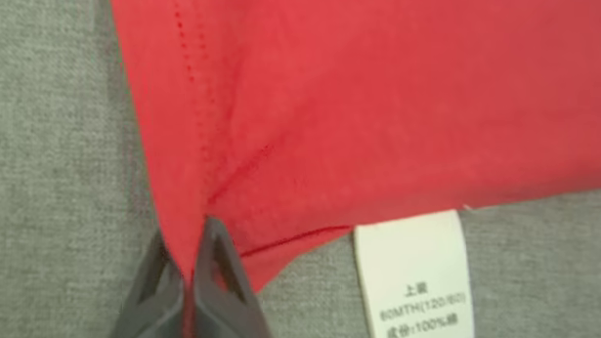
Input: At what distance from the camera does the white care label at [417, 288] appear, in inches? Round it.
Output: Around 4 inches
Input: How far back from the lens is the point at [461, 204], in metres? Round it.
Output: Around 0.13 metres
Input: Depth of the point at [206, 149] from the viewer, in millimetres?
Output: Around 99 millimetres
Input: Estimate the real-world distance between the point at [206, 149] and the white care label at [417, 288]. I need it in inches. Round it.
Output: Around 2 inches
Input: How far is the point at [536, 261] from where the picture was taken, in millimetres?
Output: Around 128 millimetres
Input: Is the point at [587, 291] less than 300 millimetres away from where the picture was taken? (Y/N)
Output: Y
